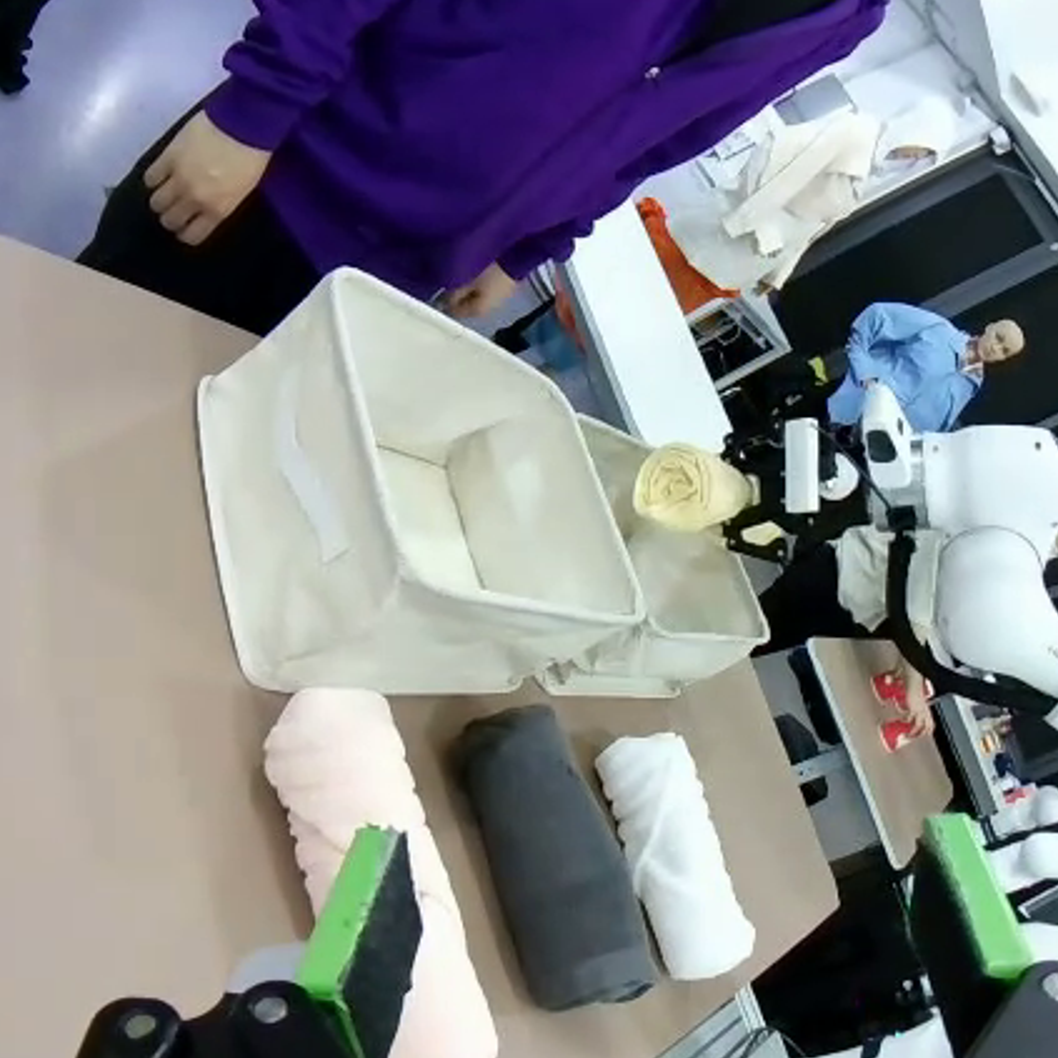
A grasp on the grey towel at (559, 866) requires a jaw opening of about 9 centimeters.
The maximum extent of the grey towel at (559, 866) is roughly 20 centimeters.
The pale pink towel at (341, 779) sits 44 centimeters from the camera.
